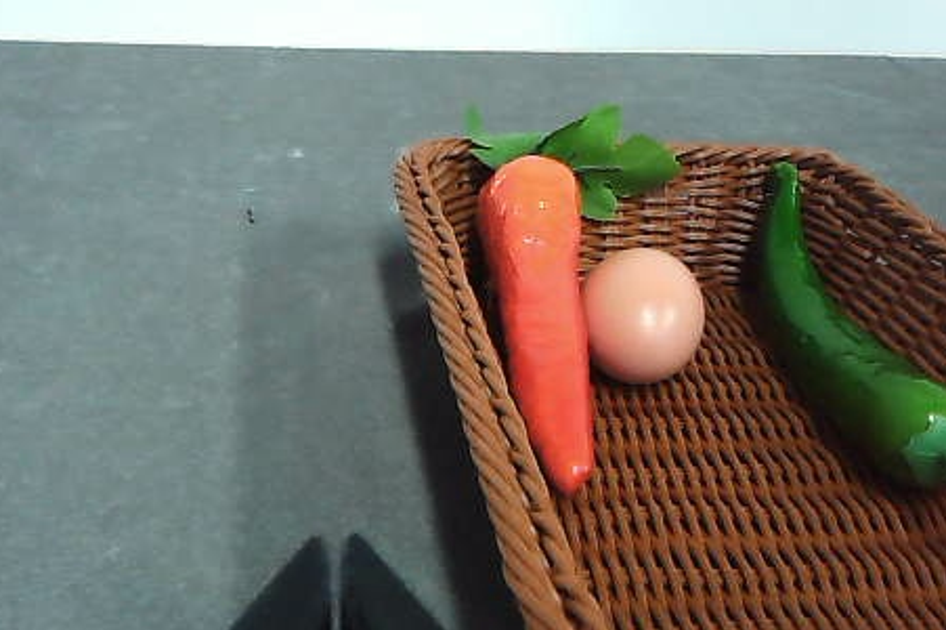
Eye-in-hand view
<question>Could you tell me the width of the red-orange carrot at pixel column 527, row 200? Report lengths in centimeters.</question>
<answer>2.8 cm</answer>
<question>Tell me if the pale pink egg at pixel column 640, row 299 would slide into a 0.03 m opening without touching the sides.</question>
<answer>no</answer>
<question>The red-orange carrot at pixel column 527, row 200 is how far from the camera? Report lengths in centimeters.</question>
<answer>35.0 cm</answer>
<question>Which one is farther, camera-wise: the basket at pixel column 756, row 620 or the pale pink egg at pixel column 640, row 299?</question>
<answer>the pale pink egg</answer>
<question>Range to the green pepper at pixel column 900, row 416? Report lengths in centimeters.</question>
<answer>28.7 cm</answer>
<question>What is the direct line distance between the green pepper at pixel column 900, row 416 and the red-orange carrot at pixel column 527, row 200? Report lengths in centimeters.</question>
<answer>13.8 cm</answer>
